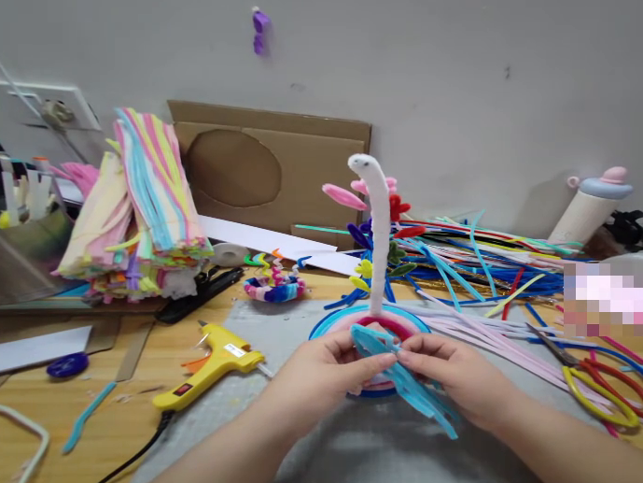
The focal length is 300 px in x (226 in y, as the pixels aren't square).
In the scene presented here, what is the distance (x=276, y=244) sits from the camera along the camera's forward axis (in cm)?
58.2

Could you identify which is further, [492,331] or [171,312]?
[171,312]

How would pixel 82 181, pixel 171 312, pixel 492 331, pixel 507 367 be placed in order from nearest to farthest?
pixel 507 367 < pixel 492 331 < pixel 171 312 < pixel 82 181

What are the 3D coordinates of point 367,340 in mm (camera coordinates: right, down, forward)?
(40, 116, 247)

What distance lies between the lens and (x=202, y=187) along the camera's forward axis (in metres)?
0.597

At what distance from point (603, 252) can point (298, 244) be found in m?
0.611

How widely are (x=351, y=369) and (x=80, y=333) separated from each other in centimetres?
39.4

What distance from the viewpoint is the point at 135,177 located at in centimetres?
48.3

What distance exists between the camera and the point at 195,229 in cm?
44.2

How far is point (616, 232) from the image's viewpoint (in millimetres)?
474

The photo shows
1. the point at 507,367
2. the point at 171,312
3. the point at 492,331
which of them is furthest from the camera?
the point at 171,312

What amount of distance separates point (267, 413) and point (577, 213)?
0.635 metres

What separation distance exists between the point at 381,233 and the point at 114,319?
1.355ft

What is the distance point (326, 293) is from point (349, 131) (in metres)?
0.338

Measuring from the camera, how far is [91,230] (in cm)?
43.2

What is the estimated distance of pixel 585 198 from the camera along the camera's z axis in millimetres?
468

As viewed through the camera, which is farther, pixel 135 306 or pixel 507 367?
pixel 135 306

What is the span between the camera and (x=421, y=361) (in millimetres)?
229

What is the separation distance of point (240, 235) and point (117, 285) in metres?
0.217

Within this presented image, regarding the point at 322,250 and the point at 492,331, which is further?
the point at 322,250

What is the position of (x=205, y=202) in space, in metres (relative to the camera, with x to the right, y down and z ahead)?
(-0.199, -0.087, 0.612)

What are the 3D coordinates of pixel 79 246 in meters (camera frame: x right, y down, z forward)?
(-0.258, 0.012, 0.400)

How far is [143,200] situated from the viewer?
1.505 feet
